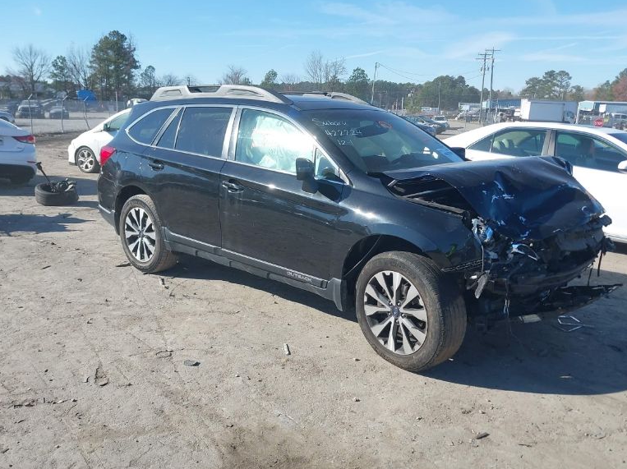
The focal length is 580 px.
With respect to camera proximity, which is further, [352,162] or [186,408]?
[352,162]

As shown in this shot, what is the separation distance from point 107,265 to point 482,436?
4.78 meters

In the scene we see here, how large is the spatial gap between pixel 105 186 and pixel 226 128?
196cm

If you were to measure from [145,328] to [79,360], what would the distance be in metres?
0.69

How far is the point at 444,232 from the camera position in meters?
3.95

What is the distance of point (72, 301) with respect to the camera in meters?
5.54

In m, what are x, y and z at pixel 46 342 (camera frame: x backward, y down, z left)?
(-4.62, 0.87, 2.16)

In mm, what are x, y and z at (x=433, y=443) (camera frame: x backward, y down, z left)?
(-3397, 1235, -707)

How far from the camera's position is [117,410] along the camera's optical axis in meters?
3.67

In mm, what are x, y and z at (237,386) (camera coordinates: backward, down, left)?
(-4022, 1066, 536)

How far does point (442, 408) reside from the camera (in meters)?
3.77

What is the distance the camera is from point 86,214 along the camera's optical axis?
371 inches

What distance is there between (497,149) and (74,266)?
19.9 ft

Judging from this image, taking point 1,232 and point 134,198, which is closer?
point 134,198

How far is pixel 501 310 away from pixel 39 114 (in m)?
45.2

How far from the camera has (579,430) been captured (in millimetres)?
3539

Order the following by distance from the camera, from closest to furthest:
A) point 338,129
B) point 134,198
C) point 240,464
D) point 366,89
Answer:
1. point 240,464
2. point 338,129
3. point 134,198
4. point 366,89

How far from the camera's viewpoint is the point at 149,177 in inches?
235

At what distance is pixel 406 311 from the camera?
13.6 ft

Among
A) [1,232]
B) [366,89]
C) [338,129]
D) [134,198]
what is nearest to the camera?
[338,129]

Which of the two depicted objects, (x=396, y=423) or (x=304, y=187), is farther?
(x=304, y=187)

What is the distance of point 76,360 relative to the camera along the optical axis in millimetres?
4330

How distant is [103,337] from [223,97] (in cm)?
255
